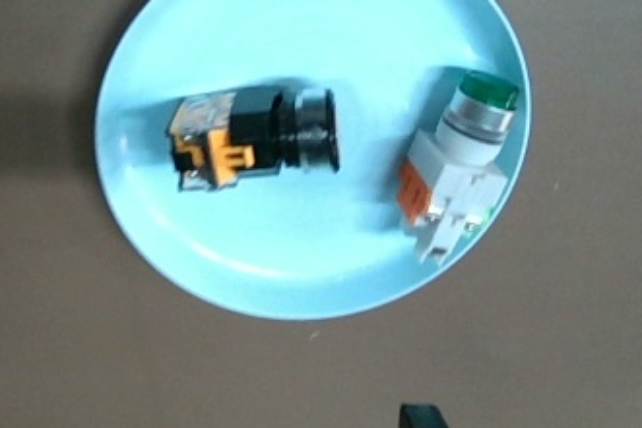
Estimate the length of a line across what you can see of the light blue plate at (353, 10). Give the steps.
Physical span ≈ 18.4 cm
Edges: (96, 122), (528, 122)
Span in the image = 528 − 96 = 432 px
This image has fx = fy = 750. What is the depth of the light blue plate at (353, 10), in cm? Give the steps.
Depth = focal length × physical span / span in the image = 750 × 18.4 / 432 = 31.9 cm
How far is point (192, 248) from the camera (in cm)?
35.5
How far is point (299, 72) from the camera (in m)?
0.323
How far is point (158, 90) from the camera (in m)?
0.320
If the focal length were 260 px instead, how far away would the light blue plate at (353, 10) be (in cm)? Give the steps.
Depth = focal length × physical span / span in the image = 260 × 18.4 / 432 = 11.1 cm
